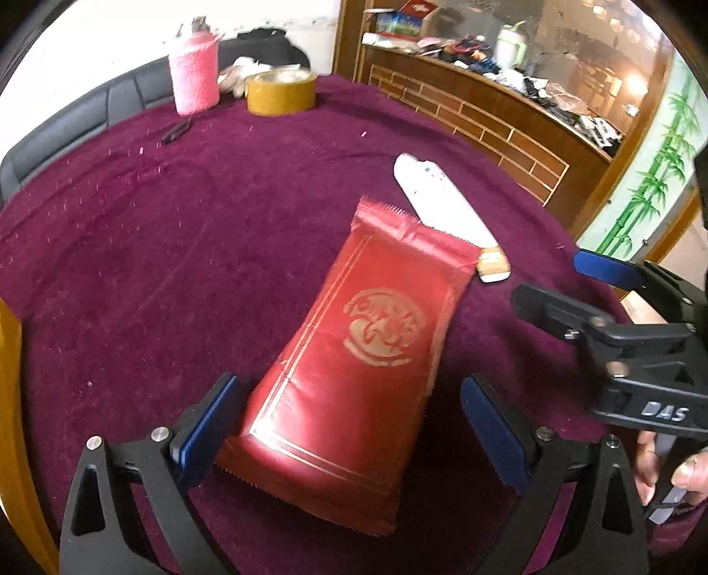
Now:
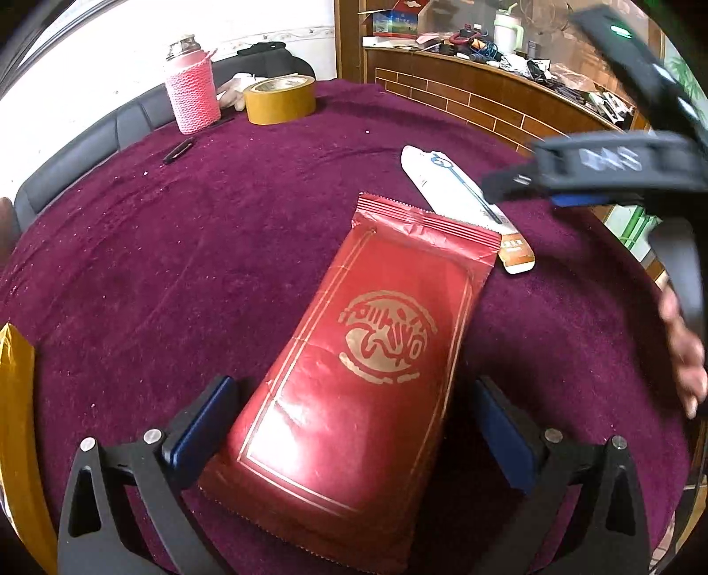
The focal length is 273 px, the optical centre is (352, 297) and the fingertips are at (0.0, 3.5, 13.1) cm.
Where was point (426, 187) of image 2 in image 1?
[415, 196]
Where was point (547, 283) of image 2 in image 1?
[517, 293]
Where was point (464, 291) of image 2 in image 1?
[447, 293]
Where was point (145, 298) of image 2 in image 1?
[147, 277]
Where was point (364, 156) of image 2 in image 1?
[361, 159]
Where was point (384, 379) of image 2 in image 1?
[381, 363]
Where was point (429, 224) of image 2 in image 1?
[420, 233]
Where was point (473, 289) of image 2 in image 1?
[455, 292]
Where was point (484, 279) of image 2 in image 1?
[464, 285]
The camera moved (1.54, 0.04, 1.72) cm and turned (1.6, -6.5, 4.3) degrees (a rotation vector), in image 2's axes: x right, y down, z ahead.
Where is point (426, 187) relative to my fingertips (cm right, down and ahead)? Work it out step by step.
Same point in image 1: (415, 196)
Lens distortion: too large to triangulate
Depth by eye ≈ 18.8 cm
Right of the camera ≈ 5.5 cm
Down from the camera ≈ -8.3 cm
Offset = (right, down, depth) - fingertips = (5.5, -8.3, 18.8) - (0.0, 3.5, 13.1) = (5.5, -11.8, 5.7) cm
Between the fingers? no
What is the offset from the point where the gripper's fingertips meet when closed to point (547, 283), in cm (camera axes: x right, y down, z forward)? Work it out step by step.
Same point in image 1: (517, 293)
Lens distortion: too large to triangulate
Depth by eye ≈ 14.1 cm
Right of the camera ≈ 12.4 cm
Down from the camera ≈ -0.9 cm
Offset = (right, down, depth) - fingertips = (12.4, -0.9, 14.1) - (0.0, 3.5, 13.1) = (12.4, -4.4, 1.0) cm
Between the fingers? no
